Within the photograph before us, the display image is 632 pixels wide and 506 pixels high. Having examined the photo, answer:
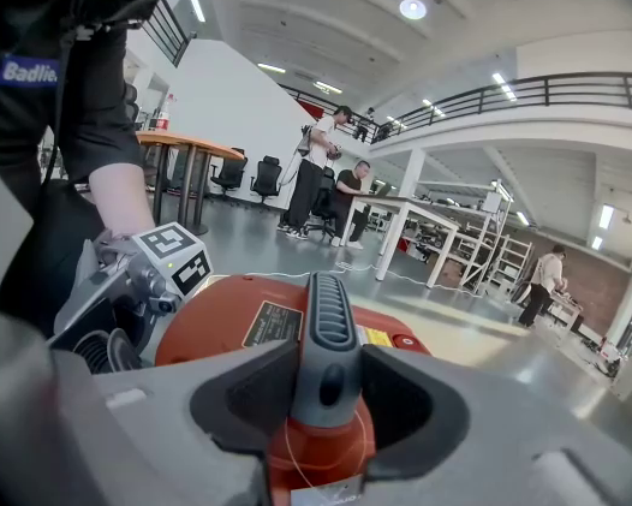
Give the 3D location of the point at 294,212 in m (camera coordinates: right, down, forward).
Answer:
(-0.250, -0.480, 2.109)

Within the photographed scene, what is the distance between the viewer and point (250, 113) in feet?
10.088

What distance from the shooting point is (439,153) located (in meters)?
3.323

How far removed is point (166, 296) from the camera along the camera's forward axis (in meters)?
0.188

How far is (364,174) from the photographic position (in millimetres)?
2304

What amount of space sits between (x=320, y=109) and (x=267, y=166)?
2942 mm

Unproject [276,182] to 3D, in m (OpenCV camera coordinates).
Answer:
(-0.809, -1.440, 3.547)

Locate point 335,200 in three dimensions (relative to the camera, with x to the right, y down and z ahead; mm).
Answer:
(256, -698, 2326)

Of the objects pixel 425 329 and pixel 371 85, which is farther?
pixel 371 85

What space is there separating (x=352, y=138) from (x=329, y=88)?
10.658 ft

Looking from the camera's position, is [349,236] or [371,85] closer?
[349,236]

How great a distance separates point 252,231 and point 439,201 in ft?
10.281

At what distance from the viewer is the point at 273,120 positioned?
328.7 cm

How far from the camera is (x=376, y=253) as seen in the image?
262.6 cm

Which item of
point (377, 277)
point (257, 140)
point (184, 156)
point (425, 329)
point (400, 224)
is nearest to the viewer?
point (425, 329)

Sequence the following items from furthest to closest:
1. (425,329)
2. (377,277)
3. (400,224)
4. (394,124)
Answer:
(394,124) > (377,277) > (400,224) > (425,329)

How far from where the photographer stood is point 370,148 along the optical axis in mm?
5010

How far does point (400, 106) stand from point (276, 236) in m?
7.343

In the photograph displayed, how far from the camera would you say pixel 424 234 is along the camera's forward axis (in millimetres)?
3303

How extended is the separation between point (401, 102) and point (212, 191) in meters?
7.034

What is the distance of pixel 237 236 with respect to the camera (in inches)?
66.63

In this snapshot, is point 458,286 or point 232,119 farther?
point 232,119

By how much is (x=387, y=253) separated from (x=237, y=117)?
382.7cm
